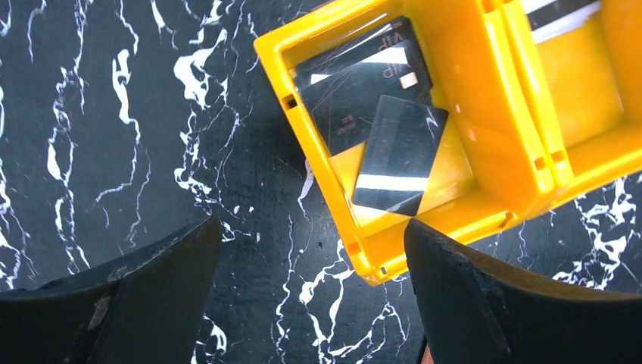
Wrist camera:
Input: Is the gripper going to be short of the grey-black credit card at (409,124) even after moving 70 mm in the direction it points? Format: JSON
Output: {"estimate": true}
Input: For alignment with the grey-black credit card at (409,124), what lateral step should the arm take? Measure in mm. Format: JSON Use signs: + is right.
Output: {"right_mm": 72}
